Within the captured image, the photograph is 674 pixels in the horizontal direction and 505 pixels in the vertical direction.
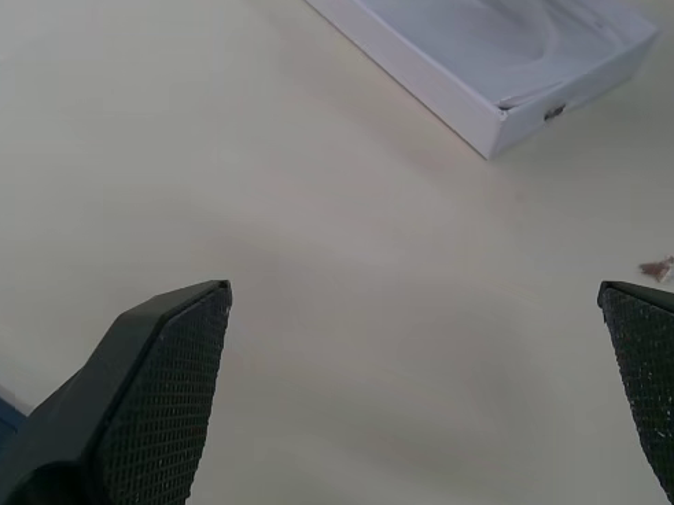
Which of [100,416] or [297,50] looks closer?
[100,416]

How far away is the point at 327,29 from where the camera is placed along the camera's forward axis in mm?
234

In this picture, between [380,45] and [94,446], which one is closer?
[94,446]

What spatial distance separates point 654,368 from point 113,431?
77 mm

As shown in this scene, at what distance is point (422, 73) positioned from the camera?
206 mm

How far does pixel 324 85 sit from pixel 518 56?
7.9cm

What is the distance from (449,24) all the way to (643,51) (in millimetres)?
81

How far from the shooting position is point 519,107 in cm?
19.1

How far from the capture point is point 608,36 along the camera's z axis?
0.697 ft

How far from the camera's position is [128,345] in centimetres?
7.1

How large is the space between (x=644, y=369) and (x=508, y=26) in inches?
7.23

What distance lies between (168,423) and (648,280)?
0.519 ft

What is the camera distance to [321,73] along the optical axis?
0.22 metres

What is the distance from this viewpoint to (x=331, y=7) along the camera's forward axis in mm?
230

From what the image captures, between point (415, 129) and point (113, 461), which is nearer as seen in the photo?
point (113, 461)

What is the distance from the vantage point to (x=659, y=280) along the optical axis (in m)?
0.17

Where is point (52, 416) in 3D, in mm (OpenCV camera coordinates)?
(-32, 18, 61)

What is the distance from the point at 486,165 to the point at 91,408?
0.17 meters

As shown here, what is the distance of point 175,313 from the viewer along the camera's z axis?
8.0 centimetres

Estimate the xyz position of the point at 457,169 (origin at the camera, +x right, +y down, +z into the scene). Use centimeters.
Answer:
(4.5, -3.1, 20.0)

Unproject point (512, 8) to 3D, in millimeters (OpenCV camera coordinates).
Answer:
(76, -106, 230)
